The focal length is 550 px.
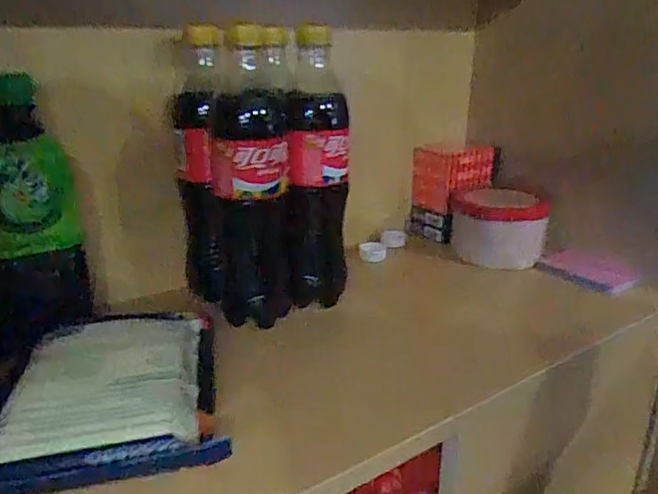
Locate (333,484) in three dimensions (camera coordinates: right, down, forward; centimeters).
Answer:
(0.3, 13.5, 31.1)

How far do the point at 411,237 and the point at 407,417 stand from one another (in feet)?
0.754

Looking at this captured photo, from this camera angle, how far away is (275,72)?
1.602ft

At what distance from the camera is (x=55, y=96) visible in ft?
1.473

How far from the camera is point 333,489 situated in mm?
311

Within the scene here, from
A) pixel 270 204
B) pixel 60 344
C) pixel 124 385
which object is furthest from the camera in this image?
pixel 270 204

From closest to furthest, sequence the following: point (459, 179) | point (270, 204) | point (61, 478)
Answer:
1. point (61, 478)
2. point (270, 204)
3. point (459, 179)

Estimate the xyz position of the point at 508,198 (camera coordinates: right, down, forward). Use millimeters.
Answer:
(199, -53, 607)

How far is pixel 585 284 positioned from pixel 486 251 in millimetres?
101

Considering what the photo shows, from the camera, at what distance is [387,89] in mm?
659

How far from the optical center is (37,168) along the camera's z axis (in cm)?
38.7

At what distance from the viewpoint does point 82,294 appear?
413mm

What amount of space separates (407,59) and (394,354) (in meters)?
0.362

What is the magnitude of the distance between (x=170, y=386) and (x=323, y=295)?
19.1 centimetres

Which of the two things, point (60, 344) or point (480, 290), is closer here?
point (60, 344)

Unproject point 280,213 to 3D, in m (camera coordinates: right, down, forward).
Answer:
(-0.039, -0.027, 0.442)

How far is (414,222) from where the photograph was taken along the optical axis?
26.80 inches

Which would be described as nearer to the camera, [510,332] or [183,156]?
[183,156]

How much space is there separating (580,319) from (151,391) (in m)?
0.408

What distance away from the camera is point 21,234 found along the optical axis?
15.32 inches

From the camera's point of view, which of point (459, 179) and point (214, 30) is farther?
point (459, 179)

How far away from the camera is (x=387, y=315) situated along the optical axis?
0.529 metres

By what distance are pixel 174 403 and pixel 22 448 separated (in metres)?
0.082
